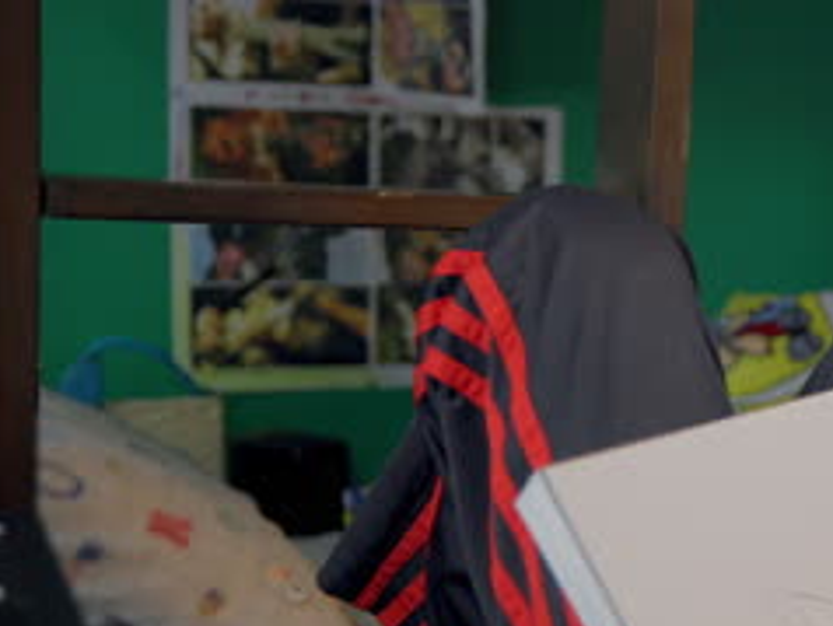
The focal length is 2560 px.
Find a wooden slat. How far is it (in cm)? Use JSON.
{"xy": [260, 204], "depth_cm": 232.6}
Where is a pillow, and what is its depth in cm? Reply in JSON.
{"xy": [180, 578], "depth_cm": 242.5}
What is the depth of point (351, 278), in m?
3.580
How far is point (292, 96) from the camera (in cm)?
345.1
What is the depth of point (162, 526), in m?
2.452
